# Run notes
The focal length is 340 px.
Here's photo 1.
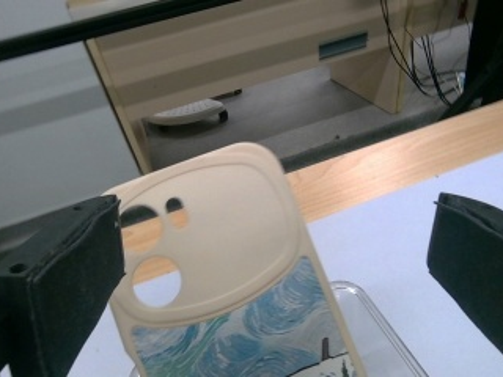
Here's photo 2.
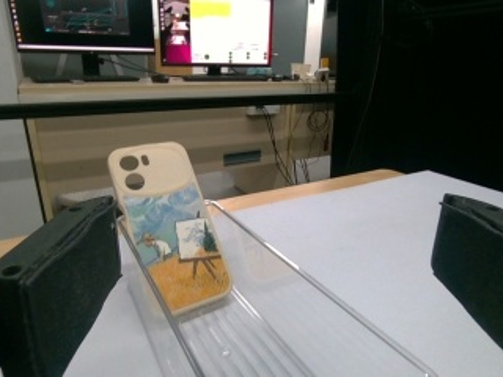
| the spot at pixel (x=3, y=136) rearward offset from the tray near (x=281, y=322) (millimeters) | 891 |
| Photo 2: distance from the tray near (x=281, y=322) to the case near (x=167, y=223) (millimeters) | 134 |
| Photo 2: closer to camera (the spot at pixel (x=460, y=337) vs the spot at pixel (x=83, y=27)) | spot at pixel (x=460, y=337) |
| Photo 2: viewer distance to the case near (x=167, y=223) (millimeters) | 315 |
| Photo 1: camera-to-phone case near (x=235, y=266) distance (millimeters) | 132 |
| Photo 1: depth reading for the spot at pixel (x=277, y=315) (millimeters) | 130 |
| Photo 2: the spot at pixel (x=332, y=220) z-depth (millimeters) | 494 |
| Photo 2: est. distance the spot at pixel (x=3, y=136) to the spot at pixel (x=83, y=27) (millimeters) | 680 |
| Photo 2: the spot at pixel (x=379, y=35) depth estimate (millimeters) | 1459 |
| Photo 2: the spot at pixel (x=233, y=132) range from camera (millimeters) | 1672 |
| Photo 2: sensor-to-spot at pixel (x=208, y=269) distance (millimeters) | 312 |
